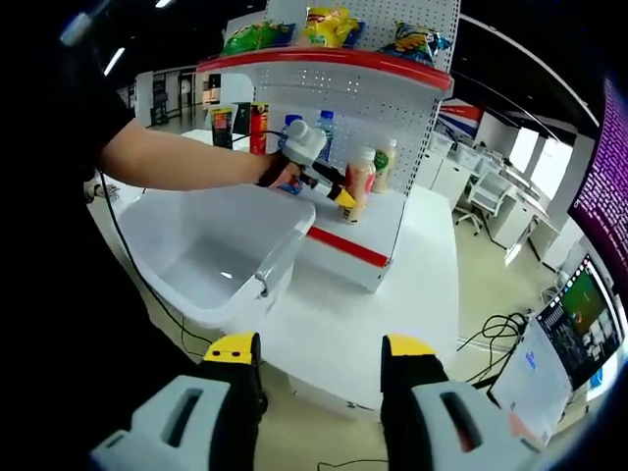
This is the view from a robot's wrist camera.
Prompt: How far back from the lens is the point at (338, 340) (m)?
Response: 0.430 m

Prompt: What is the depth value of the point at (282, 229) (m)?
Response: 0.472 m

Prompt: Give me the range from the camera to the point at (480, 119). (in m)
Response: 4.608 m

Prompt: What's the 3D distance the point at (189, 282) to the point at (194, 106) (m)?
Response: 7.238 m

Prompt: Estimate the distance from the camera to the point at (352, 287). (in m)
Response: 0.548 m

